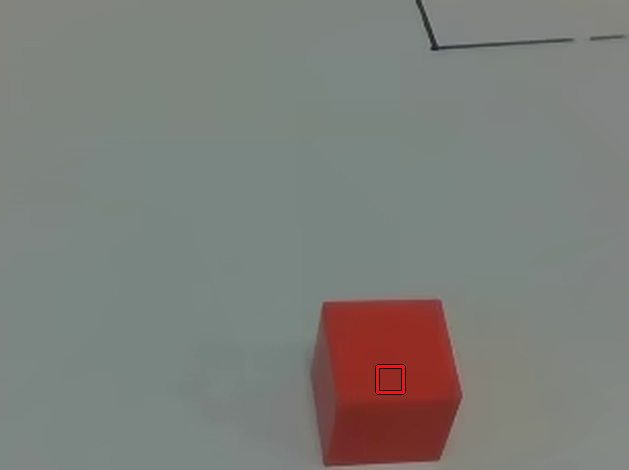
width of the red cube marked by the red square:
53 mm
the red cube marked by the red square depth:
341 mm
